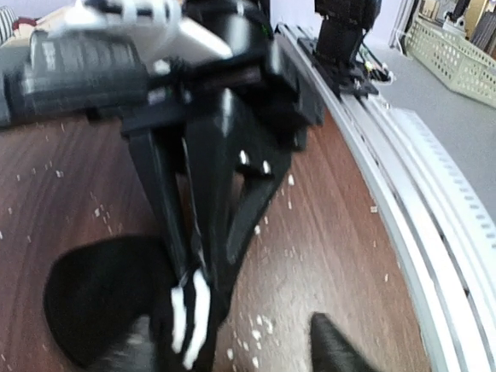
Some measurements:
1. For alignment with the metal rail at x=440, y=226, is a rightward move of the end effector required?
yes
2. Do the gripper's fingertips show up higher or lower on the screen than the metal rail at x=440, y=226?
In the image, the gripper's fingertips appear lower than the metal rail at x=440, y=226.
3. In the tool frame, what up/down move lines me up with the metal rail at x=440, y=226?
It's 3 centimeters down in the gripper's frame.
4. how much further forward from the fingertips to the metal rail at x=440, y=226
Estimated 10 centimeters.
